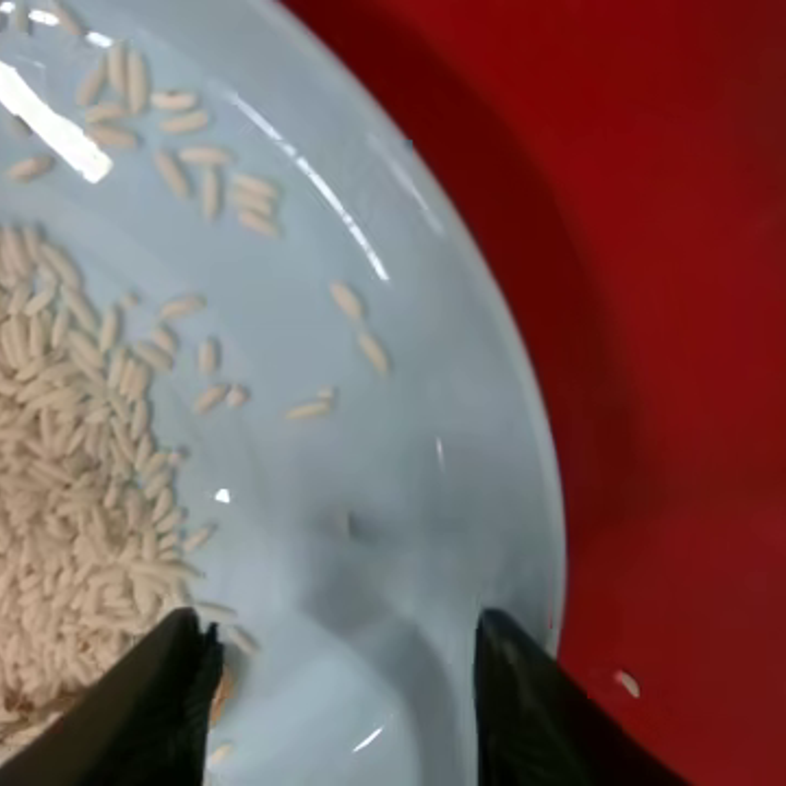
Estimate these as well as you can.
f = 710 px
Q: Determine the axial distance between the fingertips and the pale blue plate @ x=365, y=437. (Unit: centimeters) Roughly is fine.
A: 2
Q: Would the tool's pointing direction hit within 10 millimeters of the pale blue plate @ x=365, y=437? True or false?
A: false
